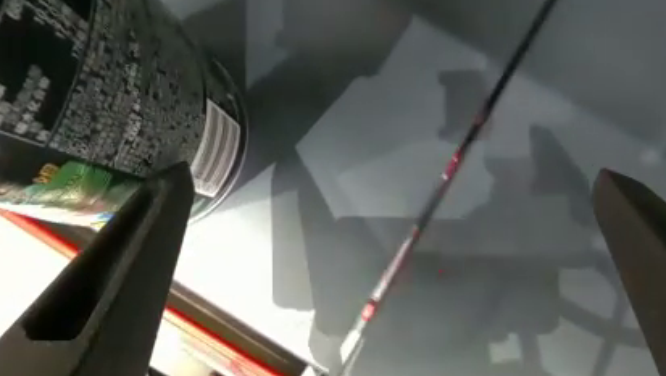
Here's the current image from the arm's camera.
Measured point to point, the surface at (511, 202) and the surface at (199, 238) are 12 cm apart.
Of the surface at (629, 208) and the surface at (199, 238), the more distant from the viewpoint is the surface at (199, 238).
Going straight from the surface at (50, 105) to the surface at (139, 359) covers 5 cm.
